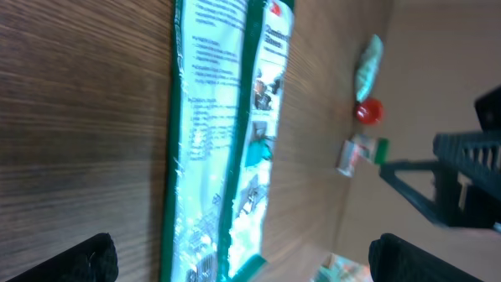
Operator: Is the gap between the fingertips and the packet at x=231, y=33 smaller than 0.1 meters? (yes/no)
Robot: No.
